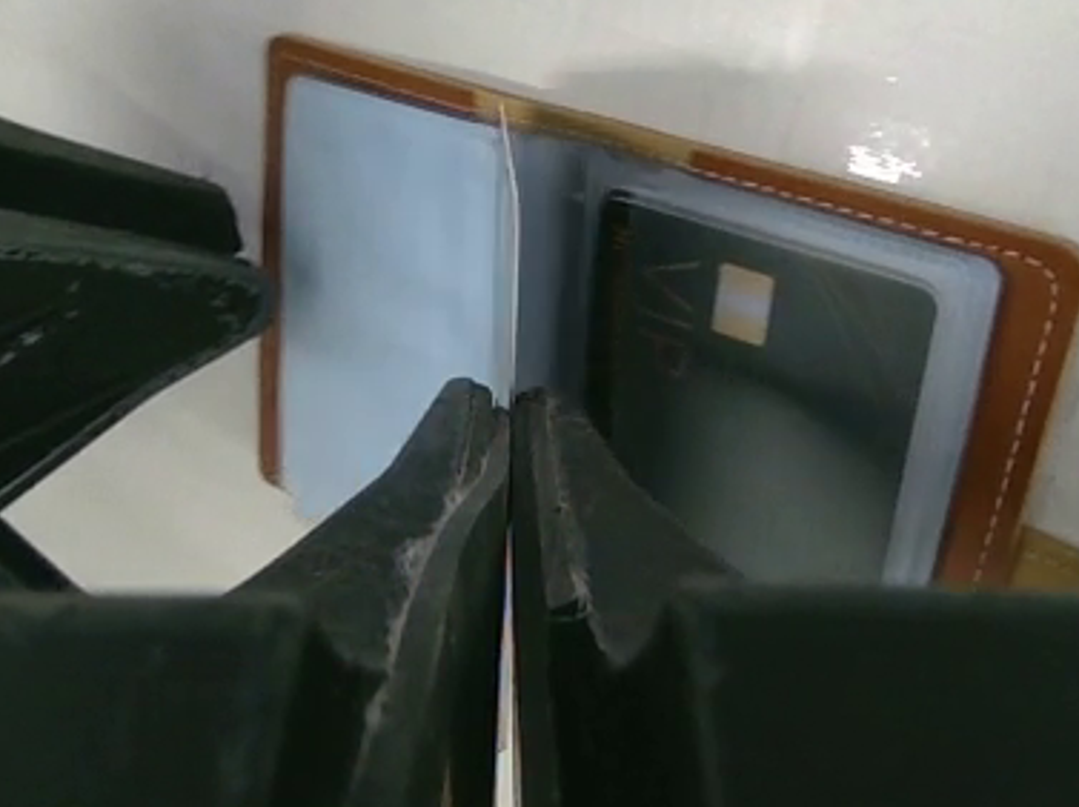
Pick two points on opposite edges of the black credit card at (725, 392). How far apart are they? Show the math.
Actual span ≈ 5.3 cm
Edges: (587, 362), (911, 434)
Span in the image = √((911 − 587)² + (434 − 362)²) = 332 px
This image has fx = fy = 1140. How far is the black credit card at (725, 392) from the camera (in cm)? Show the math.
Depth = focal length × actual span / span in the image = 1140 × 5.3 / 332 = 18.2 cm
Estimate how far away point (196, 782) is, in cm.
3.1
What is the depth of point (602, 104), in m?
0.179
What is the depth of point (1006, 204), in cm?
14.7
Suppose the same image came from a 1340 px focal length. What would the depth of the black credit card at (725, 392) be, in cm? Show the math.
Depth = focal length × actual span / span in the image = 1340 × 5.3 / 332 = 21.4 cm
